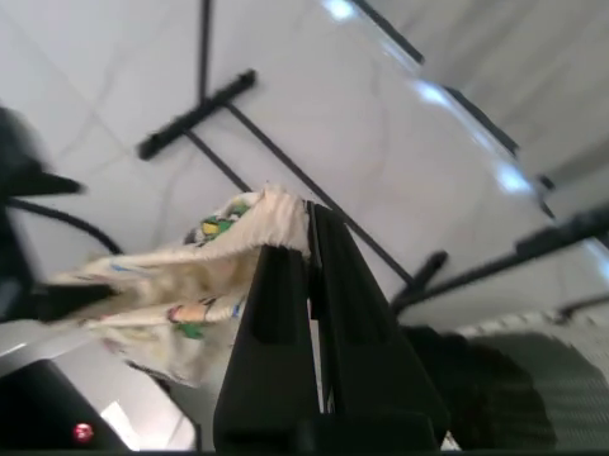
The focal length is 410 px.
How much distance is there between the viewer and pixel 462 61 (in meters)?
1.244

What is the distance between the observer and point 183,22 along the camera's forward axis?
1190mm

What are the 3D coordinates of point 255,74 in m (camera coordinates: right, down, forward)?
(-0.140, -0.436, 1.151)

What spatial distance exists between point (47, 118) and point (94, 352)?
0.674 m

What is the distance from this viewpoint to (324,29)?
1321 millimetres

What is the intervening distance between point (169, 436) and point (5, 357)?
0.281 metres

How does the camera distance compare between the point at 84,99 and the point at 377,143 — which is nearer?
the point at 84,99

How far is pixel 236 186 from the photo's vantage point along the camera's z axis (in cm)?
105.7

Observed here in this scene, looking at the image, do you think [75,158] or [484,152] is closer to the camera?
[75,158]

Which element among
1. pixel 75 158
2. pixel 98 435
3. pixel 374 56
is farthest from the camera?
pixel 374 56

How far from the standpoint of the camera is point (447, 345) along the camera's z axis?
0.560 metres

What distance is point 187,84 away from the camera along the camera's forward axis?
1.123 metres

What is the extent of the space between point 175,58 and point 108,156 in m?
0.361

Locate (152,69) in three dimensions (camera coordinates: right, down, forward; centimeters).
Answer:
(-42.4, -44.5, 110.9)

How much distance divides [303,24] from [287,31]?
0.215ft

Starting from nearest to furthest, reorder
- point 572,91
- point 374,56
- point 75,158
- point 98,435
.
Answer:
1. point 98,435
2. point 75,158
3. point 572,91
4. point 374,56

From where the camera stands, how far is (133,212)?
96.1cm

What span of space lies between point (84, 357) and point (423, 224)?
35.34 inches

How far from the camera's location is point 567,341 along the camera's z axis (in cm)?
77.1

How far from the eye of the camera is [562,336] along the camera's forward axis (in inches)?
29.89

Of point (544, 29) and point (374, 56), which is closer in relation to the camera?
point (544, 29)

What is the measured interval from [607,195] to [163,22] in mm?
1312

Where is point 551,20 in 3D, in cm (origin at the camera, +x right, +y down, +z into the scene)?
(61.7, -52.2, 107.7)
